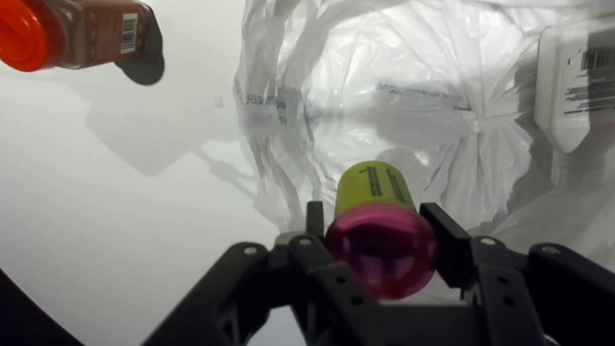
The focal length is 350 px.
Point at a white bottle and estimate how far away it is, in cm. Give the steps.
Pixel: (569, 86)
Edge pixels: (574, 24), (574, 188)
Size in pixels = 188 - 24 = 164 px
Real size: about 11.7 cm
Distance = focal length * real size / size in pixels = 350 * 11.7 / 164 = 25.0 cm
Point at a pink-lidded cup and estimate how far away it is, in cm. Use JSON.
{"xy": [377, 192], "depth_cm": 15.5}
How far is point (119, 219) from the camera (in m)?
0.411
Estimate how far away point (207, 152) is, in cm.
34.5
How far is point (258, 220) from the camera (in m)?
0.373
